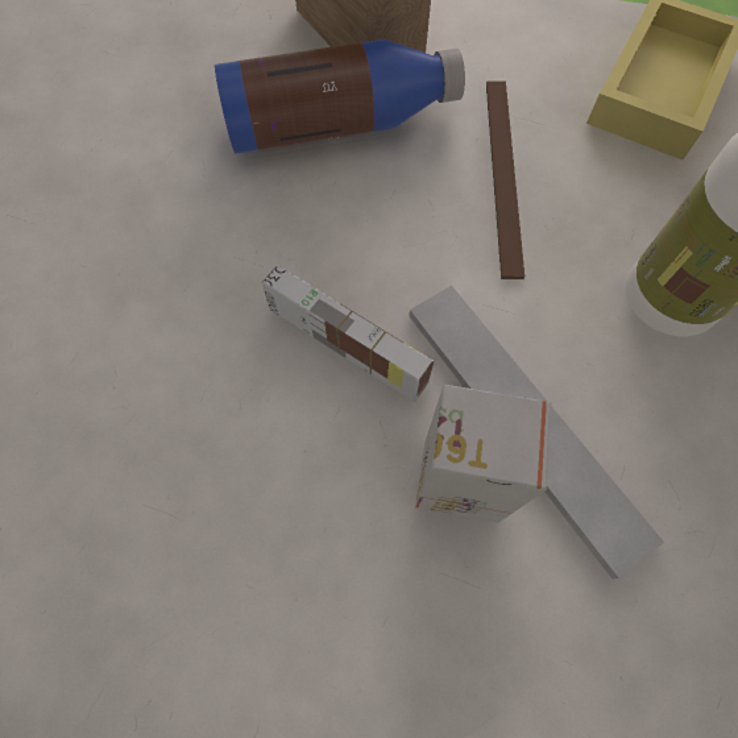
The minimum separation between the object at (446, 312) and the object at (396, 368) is 1.5 cm.
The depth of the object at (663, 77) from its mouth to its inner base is 1.6 cm.
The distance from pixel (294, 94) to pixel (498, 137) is 13.6 cm.
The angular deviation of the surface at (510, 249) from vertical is 90°.
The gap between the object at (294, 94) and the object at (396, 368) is 9.7 cm.
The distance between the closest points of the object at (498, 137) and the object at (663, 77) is 5.3 cm.
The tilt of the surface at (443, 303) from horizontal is 0°.
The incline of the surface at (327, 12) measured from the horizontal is 90°.
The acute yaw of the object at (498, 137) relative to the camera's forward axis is 1°.
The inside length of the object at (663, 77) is 9.7 cm.
